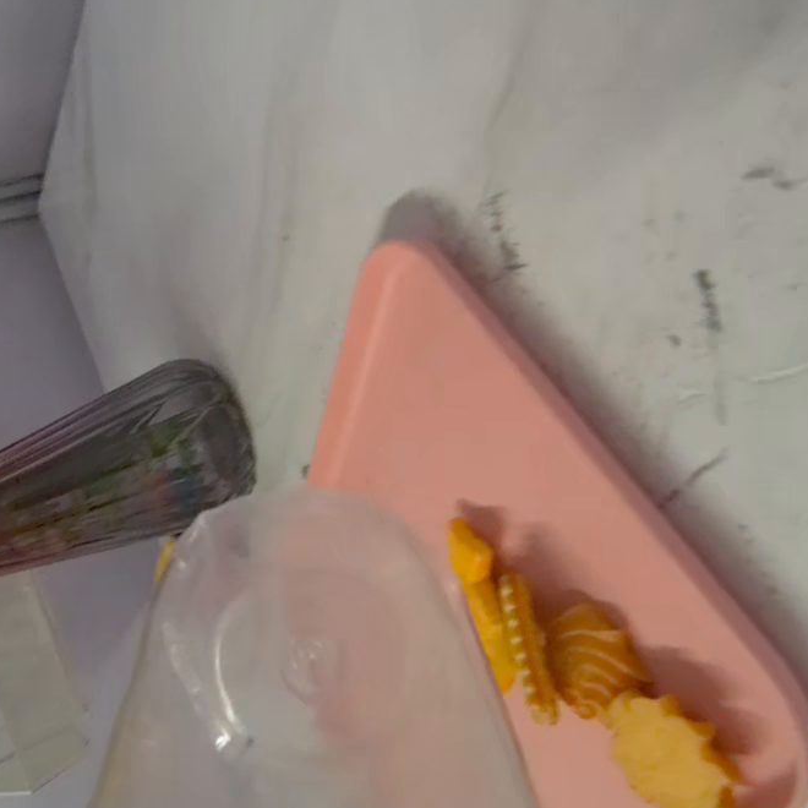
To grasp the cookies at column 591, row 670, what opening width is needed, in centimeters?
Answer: 2.9 cm.
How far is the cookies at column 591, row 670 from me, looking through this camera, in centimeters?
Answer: 27.5 cm.
